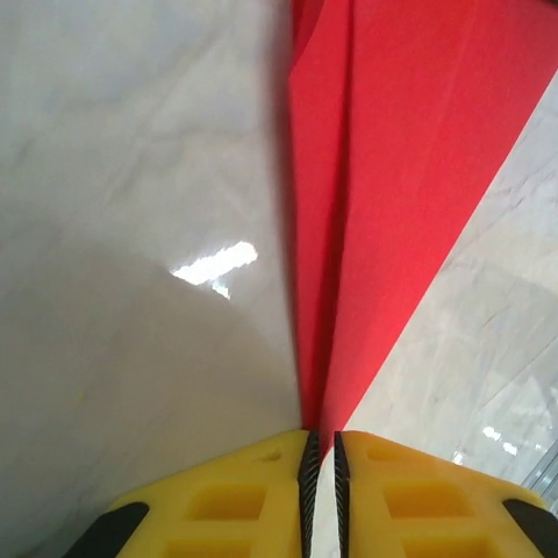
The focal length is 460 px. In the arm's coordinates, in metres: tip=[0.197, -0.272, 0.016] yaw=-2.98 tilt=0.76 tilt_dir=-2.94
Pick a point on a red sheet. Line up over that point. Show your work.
Red sheet: at (414, 95)
Spot straight below the gripper: (315, 447)
Error right in the image ≈ 0.022 m
Error up in the image ≈ 0.067 m
Image right, in the arm's axes = (cos(yaw), sin(yaw)) = (cos(-2.98), sin(-2.98)) = (-0.987, -0.161)
Image up, in the arm's axes = (-sin(yaw), cos(yaw)) = (0.161, -0.987)
Move = error right · image right + error up · image up = 0.022 · (-0.987, -0.161) + 0.067 · (0.161, -0.987) = (-0.011, -0.070) m
Goal = tip + move = (0.197, -0.272) + (-0.011, -0.070) = (0.186, -0.342) m
Distance to move = √((-0.011)² + (-0.070)²) = 0.071 m
Lined up already (within 0.02 m)? 0.071 ≥ 0.02, so no
